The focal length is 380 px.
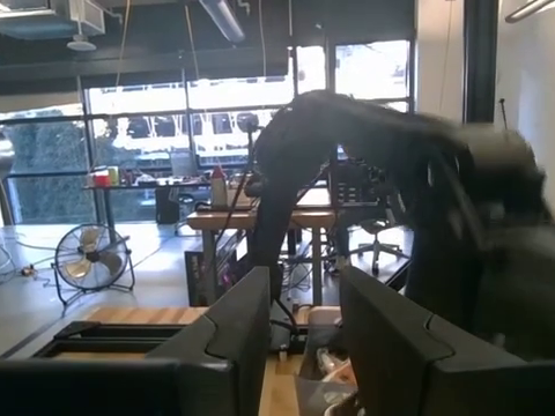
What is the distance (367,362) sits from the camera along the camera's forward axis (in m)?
0.083

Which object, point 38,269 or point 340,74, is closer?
point 38,269

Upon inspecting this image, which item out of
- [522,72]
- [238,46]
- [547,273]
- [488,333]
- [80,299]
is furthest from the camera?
[238,46]

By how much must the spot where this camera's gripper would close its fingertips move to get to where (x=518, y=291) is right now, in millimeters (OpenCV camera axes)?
(121, 25, 91)

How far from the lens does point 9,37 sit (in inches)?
179.31

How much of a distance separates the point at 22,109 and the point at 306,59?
3.610 m

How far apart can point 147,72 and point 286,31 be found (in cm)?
172.8

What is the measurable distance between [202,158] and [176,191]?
1.680 ft

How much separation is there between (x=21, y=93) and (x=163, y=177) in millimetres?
2102

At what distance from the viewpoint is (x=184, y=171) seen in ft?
15.180

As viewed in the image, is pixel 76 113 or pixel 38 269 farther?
pixel 76 113

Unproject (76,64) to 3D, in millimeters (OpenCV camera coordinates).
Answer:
(-2461, -1764, 4562)

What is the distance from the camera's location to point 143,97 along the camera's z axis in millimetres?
4556

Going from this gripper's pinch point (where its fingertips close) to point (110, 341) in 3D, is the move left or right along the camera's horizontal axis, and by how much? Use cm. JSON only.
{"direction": "left", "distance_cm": 31.9}

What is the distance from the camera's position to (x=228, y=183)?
2113 mm

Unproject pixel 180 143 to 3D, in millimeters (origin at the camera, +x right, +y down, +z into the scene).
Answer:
(-1186, -786, 4598)

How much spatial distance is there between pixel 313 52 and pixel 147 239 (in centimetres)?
294.7

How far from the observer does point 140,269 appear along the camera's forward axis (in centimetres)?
375.6

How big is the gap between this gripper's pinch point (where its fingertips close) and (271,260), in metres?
0.473

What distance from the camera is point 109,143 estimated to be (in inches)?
183.63

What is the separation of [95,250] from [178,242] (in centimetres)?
142.3

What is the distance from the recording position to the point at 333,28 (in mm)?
4282

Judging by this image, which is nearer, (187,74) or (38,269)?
(38,269)

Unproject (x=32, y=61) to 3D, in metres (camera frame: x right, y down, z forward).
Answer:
(-3.024, -1.807, 4.588)

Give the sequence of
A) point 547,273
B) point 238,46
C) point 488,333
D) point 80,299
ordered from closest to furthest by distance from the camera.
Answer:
point 547,273 → point 488,333 → point 80,299 → point 238,46

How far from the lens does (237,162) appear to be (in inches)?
179.47

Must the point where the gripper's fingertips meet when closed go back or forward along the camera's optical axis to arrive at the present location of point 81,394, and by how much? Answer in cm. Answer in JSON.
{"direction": "back", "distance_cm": 7.5}
